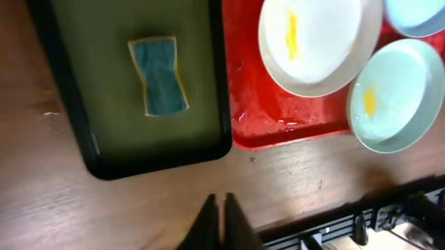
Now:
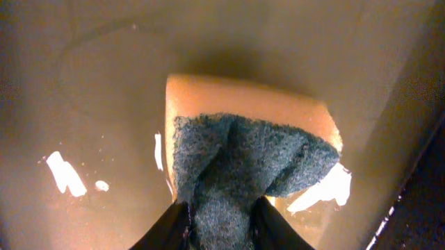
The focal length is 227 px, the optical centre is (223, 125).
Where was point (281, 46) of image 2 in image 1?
[157, 24]
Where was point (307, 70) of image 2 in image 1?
[167, 29]
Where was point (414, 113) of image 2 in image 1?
[205, 33]
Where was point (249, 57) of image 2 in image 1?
[149, 30]
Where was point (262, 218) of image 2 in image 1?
on the gripper
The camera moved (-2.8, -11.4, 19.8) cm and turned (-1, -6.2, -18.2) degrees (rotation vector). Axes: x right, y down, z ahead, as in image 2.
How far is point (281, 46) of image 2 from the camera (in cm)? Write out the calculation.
In image 1: (157, 24)
Lens distortion: small
Corrected for the turn = (157, 24) rotated by (1, 6.2, 18.2) degrees = (217, 9)
Disparity in x = 217 − 281 = -64 px
Pixels from centre = 217 − 223 = -6 px
Depth = (focal length × move right − pixels from centre × move ahead) / disparity = (227 × (-2.8) − (-6) × 19.8) / (-64) = (-635.6 − (-118.8)) / (-64) = -516.8 / (-64) = 8.1 cm
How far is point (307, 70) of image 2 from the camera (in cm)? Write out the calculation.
In image 1: (167, 29)
Lens distortion: small
Corrected for the turn = (167, 29) rotated by (1, 6.2, 18.2) degrees = (225, 17)
Disparity in x = 225 − 307 = -82 px
Pixels from centre = 225 − 223 = 2 px
Depth = (focal length × move right − pixels from centre × move ahead) / disparity = (227 × (-2.8) − 2 × 19.8) / (-82) = (-635.6 − 39.6) / (-82) = -675.2 / (-82) = 8.2 cm
